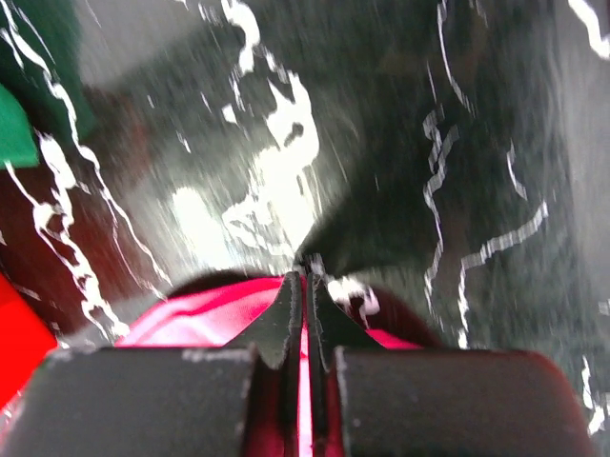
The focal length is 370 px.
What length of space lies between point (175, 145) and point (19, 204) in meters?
0.095

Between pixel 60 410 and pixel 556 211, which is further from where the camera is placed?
pixel 556 211

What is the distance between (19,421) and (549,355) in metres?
0.165

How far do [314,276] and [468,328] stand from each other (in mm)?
65

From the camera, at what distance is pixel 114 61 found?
0.416 feet

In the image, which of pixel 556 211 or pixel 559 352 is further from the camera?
pixel 559 352

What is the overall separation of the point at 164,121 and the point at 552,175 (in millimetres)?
129

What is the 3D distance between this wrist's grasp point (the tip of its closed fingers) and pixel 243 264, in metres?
0.028

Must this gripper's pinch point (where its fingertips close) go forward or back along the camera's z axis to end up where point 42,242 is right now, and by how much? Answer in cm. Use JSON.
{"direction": "forward", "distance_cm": 3.3}

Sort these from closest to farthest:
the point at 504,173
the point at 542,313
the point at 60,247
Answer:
1. the point at 504,173
2. the point at 542,313
3. the point at 60,247

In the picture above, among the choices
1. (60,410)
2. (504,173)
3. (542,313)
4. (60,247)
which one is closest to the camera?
(60,410)

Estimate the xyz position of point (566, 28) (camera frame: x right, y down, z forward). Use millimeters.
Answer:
(65, -52, 93)

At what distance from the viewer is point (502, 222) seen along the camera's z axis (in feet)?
0.399

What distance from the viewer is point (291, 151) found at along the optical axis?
128mm

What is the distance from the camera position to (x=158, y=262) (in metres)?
0.169

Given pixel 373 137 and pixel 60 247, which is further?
pixel 60 247

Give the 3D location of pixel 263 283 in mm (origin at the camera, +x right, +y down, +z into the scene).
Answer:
(-19, 21, 157)

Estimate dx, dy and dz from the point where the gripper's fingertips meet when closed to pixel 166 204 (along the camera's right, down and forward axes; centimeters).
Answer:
(-5.6, -3.1, 0.3)

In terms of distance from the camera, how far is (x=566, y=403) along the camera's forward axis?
3.2cm

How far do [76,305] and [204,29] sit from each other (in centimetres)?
16.4

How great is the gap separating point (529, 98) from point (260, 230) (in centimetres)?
9.9

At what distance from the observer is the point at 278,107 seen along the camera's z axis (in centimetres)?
12.1

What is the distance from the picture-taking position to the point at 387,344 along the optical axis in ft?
0.504

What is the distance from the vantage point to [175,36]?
4.64 inches

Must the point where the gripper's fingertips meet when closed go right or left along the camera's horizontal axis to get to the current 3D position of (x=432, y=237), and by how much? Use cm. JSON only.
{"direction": "right", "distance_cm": 4.5}

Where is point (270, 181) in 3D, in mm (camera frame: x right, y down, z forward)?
(-14, -19, 135)

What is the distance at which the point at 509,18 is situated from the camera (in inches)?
3.74
